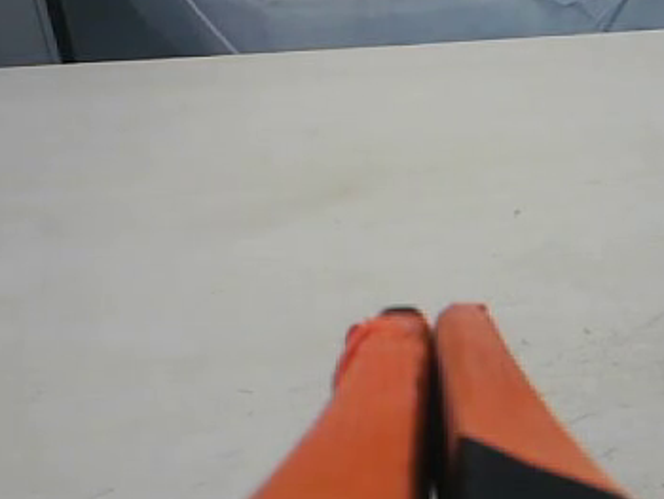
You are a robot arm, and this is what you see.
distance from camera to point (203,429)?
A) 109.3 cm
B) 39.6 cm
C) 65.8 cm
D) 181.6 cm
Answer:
B
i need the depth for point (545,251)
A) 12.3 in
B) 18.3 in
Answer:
B
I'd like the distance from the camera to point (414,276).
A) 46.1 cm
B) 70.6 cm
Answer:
A
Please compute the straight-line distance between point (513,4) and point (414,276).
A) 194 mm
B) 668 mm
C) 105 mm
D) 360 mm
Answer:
D
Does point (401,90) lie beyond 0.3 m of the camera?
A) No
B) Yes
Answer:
B
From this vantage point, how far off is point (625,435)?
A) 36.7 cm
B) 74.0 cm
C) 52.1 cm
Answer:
A
